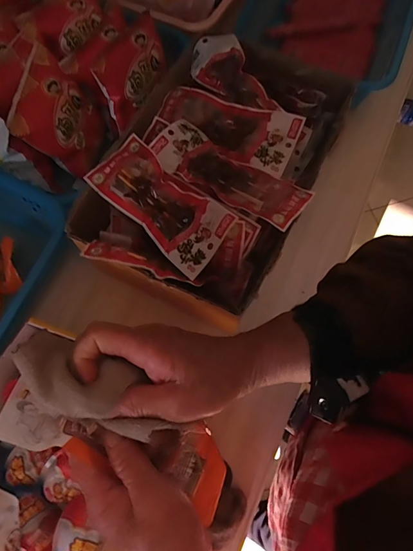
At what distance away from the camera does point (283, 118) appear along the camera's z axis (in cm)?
46.8

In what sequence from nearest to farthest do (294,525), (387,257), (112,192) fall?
1. (294,525)
2. (387,257)
3. (112,192)

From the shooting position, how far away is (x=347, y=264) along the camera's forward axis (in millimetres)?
330

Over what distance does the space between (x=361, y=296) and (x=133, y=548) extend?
24.4 centimetres

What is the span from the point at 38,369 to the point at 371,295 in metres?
0.257

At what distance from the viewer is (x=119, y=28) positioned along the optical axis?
1.725 feet

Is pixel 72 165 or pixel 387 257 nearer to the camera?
pixel 387 257

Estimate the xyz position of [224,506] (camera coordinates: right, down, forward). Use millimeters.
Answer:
(19, 249, 400)

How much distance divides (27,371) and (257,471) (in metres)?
1.023

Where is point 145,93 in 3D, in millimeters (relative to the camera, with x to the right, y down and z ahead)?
(-84, -253, 514)

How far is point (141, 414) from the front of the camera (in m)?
0.275

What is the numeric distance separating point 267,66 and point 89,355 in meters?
0.457

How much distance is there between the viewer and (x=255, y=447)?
1.112m

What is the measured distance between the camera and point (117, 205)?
430 mm

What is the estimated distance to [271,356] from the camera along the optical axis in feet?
0.956

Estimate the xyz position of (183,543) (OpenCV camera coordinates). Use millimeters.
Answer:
(-15, 179, 247)

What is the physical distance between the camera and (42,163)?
52.8 cm

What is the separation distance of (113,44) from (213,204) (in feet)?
0.787

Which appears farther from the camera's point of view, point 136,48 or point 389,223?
point 389,223

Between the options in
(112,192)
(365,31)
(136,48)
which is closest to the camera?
(112,192)

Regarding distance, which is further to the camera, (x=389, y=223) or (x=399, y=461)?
(x=389, y=223)

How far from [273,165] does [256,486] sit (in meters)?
0.978

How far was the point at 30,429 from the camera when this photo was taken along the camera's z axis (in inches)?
10.34
